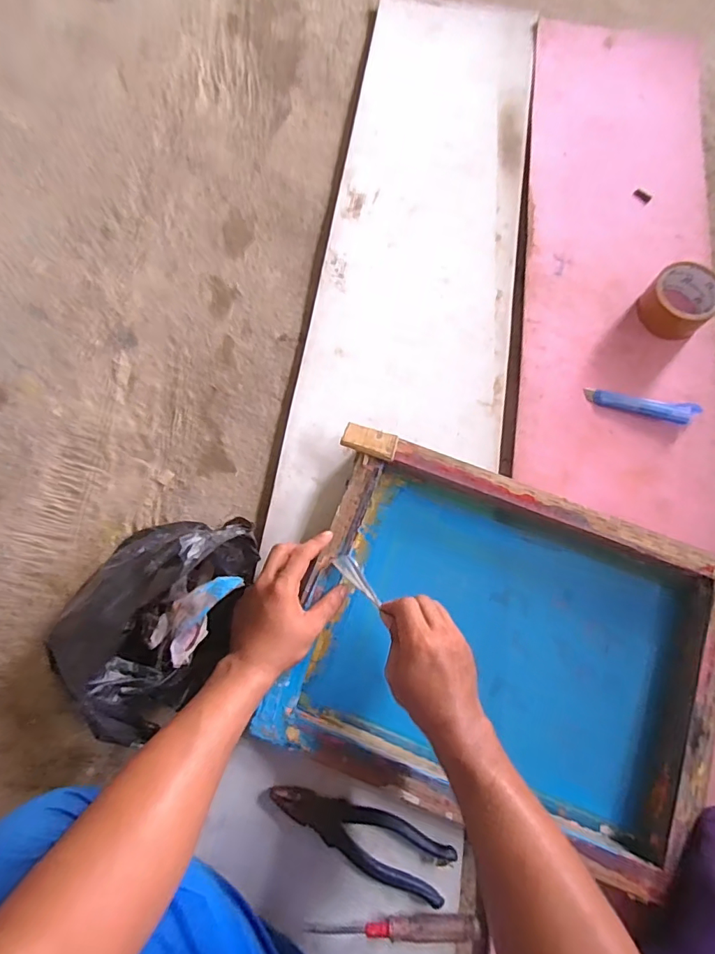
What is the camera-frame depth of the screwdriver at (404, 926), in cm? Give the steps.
Edge pixels: (305, 928), (480, 928)
Actual size across the line of sight ≈ 17.2 cm
Size in pixels = 480 − 305 = 175 px
Focal length ≈ 490 px
Depth = focal length × actual size ÷ size in pixels = 490 × 17.2 ÷ 175 = 48.2 cm
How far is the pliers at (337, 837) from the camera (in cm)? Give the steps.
Edge pixels: (269, 797), (437, 890)
Actual size across the line of sight ≈ 19.9 cm
Size in pixels = √((437 − 269)² + (890 − 797)²) = 192 px
Depth = focal length × actual size ÷ size in pixels = 490 × 19.9 ÷ 192 = 50.8 cm
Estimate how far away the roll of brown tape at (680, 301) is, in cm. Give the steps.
Edge pixels: (635, 304), (714, 304)
Actual size across the line of sight ≈ 10.8 cm
Size in pixels = 714 − 635 = 79 px
Depth = focal length × actual size ÷ size in pixels = 490 × 10.8 ÷ 79 = 67.0 cm
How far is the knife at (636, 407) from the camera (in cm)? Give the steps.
Edge pixels: (584, 395), (702, 412)
Actual size across the line of sight ≈ 15.6 cm
Size in pixels = √((702 − 584)² + (412 − 395)²) = 119 px
Depth = focal length × actual size ÷ size in pixels = 490 × 15.6 ÷ 119 = 64.2 cm
